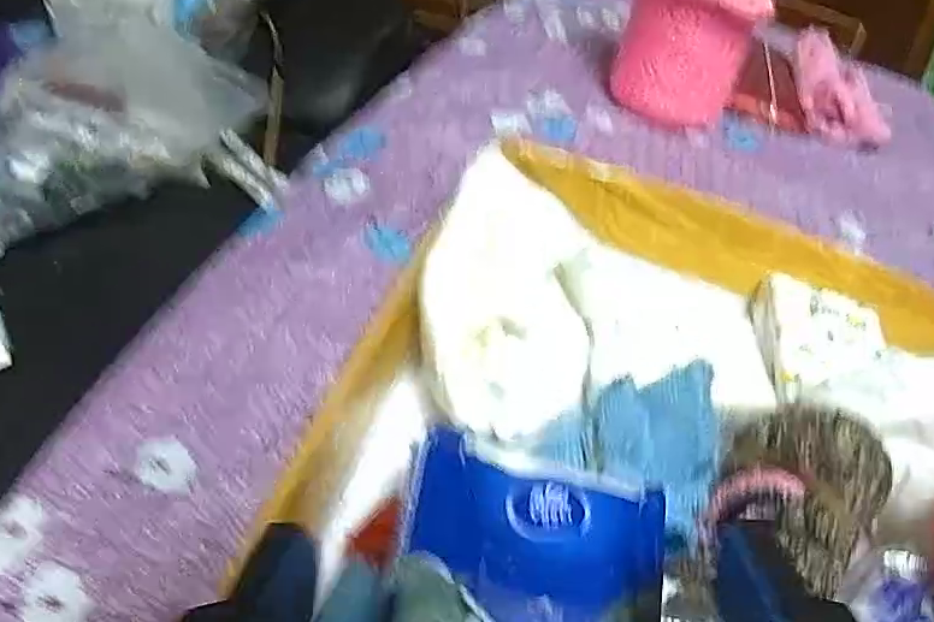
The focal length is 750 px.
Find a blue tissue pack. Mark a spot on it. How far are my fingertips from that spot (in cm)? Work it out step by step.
Where the fingertips would meet: at (514, 537), depth ≈ 13.1 cm
Blue tissue pack: at (549, 546), depth ≈ 14.3 cm
Forward = object depth − fingertip depth = 14.3 − 13.1 = 1.2 cm
Right of the fingertips ≈ 0.7 cm
Down from the fingertips ≈ 0.5 cm
Straight-line distance = √(forward² + right² + down²) = √(1.2² + 0.7² + 0.5²) = 1.5 cm
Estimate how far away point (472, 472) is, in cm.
15.1
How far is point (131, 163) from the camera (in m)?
0.783
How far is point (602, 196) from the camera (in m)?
0.294
